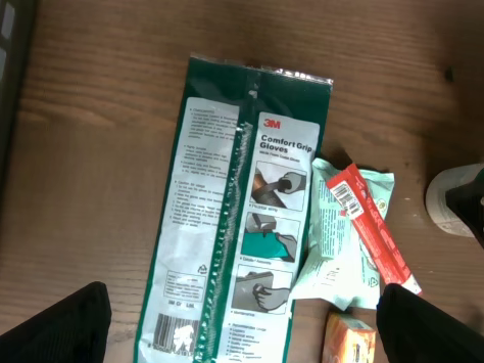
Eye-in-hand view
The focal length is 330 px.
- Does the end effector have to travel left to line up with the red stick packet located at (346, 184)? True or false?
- false
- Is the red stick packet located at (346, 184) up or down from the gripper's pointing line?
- down
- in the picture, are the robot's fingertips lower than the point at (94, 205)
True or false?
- true
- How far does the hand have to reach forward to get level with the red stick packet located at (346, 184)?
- 18.6 centimeters
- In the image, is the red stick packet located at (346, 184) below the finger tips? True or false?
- false
